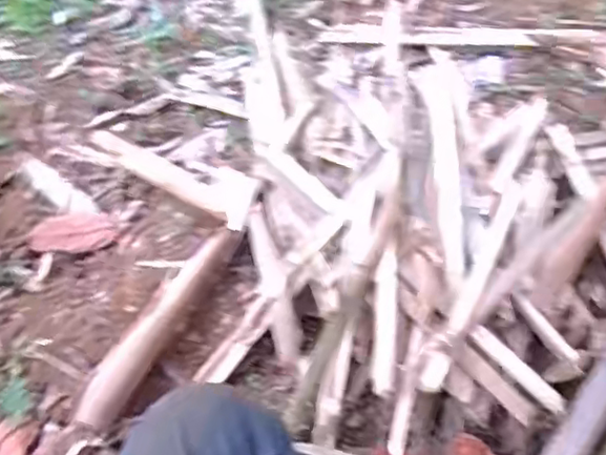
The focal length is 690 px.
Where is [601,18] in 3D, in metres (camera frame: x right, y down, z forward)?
(0.446, -0.313, 1.031)

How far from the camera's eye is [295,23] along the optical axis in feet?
3.619

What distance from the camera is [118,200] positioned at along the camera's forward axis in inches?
34.19

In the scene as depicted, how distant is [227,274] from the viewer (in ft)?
2.479

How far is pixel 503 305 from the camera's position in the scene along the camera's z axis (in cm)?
63.4

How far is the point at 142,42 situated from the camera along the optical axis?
1.063 metres

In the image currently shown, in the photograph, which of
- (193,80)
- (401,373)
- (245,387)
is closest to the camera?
(401,373)

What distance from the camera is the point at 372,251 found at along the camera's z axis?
642 millimetres

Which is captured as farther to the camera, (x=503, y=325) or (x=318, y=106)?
(x=318, y=106)

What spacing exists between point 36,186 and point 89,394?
34.6 cm

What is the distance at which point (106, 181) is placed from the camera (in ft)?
2.887

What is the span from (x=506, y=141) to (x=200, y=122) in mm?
411

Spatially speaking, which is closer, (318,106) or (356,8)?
(318,106)

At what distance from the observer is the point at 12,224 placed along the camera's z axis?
82.5cm

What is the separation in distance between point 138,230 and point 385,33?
45.7cm

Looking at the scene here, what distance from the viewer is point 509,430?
619mm

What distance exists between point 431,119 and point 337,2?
0.482 m

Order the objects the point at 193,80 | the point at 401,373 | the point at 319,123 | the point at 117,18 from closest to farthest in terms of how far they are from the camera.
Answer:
the point at 401,373 → the point at 319,123 → the point at 193,80 → the point at 117,18

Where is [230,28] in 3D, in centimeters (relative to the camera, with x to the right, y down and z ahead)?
(-11.5, -31.4, 109.1)

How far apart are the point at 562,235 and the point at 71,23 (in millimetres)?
800

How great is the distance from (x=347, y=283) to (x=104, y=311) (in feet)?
0.917

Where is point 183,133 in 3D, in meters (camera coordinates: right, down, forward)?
(-0.164, -0.128, 0.943)
